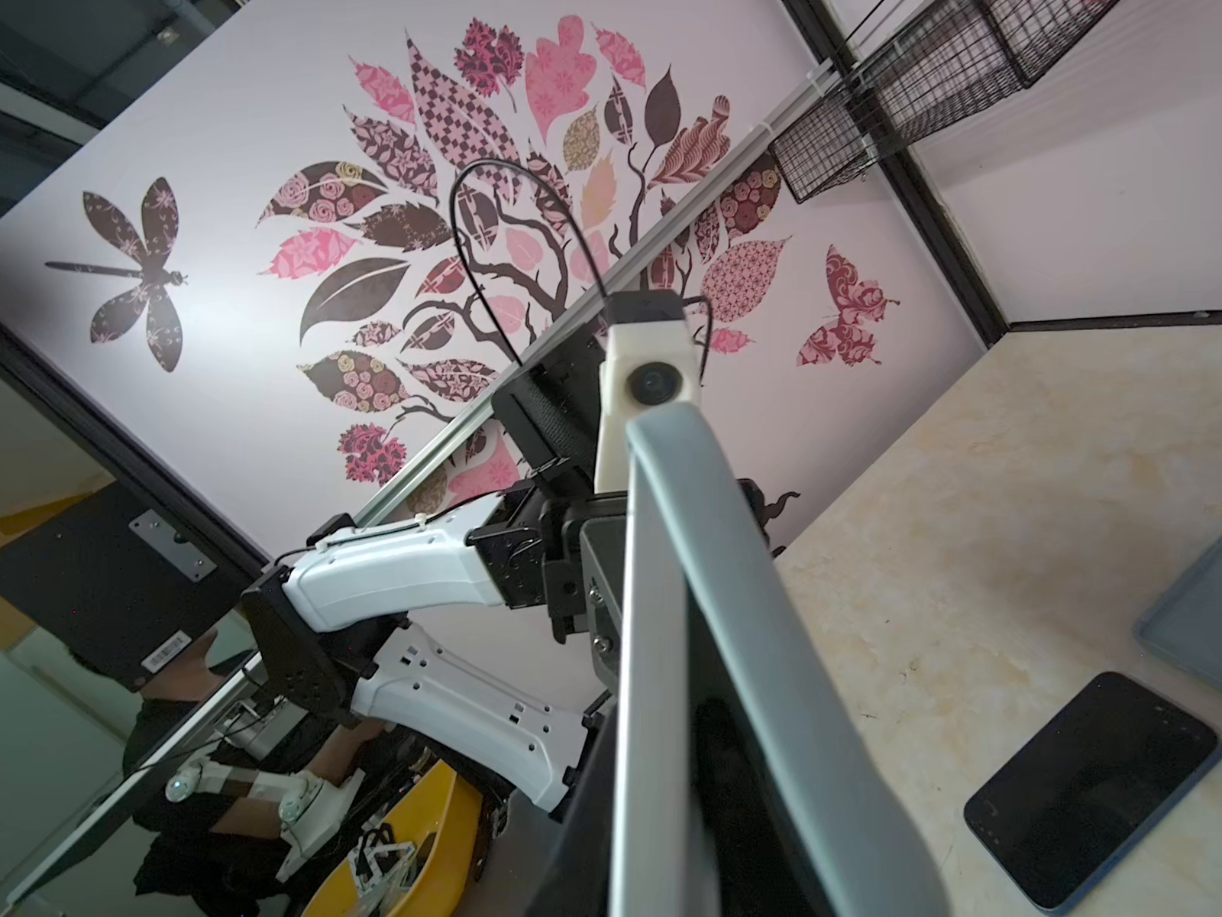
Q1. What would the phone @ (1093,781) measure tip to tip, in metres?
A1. 0.145 metres

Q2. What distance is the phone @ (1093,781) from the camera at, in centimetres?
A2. 32.5 centimetres

